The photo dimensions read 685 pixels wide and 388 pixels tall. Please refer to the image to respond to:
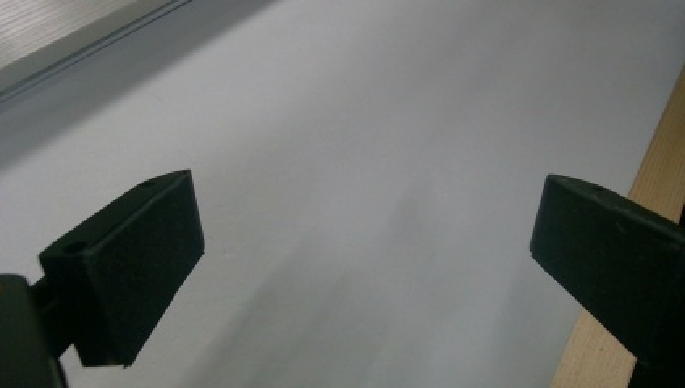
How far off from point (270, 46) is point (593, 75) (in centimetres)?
19.7

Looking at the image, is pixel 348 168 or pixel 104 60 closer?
pixel 348 168

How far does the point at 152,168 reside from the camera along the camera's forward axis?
15.8 centimetres

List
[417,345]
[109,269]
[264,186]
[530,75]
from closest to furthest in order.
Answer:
[109,269]
[417,345]
[264,186]
[530,75]

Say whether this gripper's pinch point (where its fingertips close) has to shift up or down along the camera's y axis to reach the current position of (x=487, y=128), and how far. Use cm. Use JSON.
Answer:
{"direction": "up", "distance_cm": 3.6}

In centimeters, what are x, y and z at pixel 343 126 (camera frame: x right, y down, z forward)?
(0.0, -3.4, 17.8)

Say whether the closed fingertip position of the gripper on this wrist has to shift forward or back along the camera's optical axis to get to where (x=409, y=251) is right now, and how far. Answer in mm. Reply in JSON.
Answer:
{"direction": "forward", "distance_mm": 33}

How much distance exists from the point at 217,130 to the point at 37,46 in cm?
10.0

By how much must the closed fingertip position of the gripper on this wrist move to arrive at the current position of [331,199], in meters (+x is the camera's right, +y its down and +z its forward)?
(-0.015, 0.000, 0.044)

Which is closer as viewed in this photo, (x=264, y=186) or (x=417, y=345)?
(x=417, y=345)

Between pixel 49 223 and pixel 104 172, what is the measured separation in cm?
2.9

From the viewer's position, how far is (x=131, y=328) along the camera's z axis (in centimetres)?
6.8

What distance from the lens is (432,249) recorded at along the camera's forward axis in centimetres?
14.6

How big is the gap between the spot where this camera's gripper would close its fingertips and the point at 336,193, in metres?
0.05

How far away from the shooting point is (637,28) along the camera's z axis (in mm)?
241

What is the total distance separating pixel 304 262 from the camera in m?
0.14

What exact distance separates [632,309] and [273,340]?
0.10 metres

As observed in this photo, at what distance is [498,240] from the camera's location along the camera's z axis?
5.90 inches

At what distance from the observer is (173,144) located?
6.53 inches

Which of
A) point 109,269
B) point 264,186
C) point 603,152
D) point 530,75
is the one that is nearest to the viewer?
point 109,269

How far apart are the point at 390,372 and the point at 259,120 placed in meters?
0.13

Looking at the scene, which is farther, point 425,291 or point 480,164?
point 480,164

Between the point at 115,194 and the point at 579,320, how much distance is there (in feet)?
0.64

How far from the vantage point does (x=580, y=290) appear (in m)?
0.07

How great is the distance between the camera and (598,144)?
183 mm

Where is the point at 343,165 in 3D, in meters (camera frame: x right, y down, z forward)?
(0.000, -0.013, 0.165)

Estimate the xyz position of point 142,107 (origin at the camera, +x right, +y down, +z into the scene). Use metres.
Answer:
(-0.101, -0.044, 0.177)
